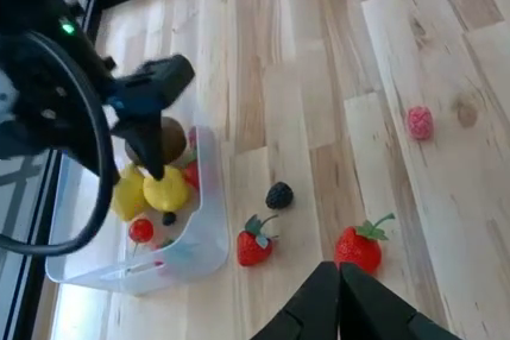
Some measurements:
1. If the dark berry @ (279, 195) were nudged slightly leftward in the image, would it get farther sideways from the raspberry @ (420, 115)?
yes
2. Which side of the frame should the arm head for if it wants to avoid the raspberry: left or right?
left
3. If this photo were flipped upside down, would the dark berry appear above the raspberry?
yes
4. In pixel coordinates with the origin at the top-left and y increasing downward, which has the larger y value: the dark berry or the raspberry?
the dark berry
